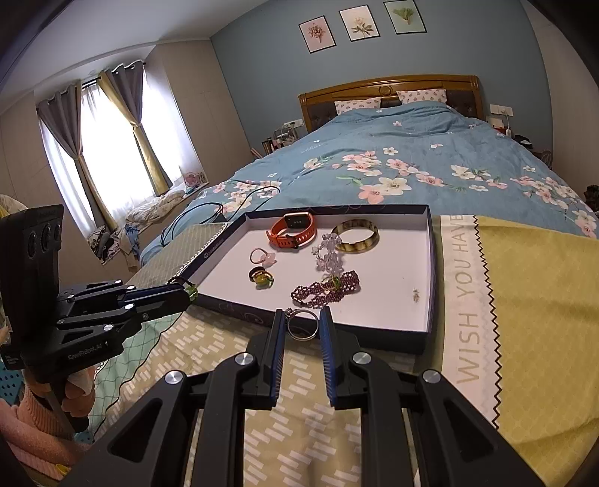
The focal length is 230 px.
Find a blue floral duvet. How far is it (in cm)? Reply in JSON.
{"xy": [419, 151], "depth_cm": 79.0}
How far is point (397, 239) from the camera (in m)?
0.267
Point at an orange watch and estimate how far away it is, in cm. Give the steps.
Position in the image: (292, 220)
Edges: (273, 243), (312, 216)
Apparent size = sqrt((312 - 273)^2 + (243 - 216)^2) = 47 px
True size ≈ 6.9 cm
Depth = focal length * true size / apparent size = 230 * 6.9 / 47 = 33.8 cm
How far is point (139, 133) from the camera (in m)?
1.756
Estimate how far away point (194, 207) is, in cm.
96.3
